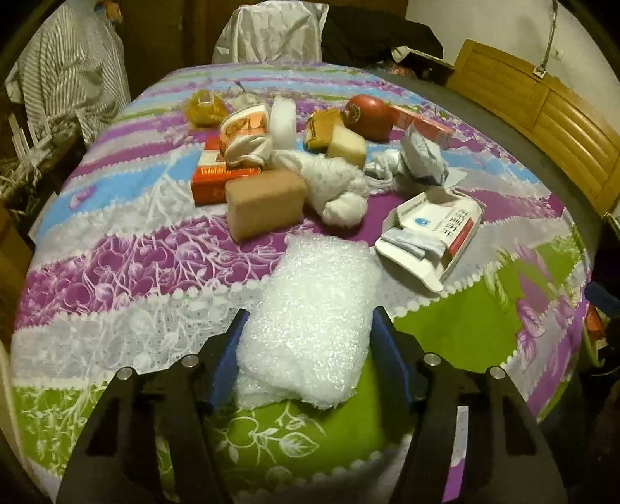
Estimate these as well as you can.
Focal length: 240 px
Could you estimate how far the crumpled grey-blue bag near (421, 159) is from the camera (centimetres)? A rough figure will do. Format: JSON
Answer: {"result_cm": 17}
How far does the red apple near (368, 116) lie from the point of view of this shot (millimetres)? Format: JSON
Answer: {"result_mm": 277}
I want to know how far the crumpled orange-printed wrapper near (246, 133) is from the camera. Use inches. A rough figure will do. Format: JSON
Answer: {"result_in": 7}
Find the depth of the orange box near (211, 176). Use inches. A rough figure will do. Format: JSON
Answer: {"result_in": 6}
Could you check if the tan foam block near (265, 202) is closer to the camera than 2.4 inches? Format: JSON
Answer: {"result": false}
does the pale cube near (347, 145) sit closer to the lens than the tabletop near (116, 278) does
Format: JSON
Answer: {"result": false}
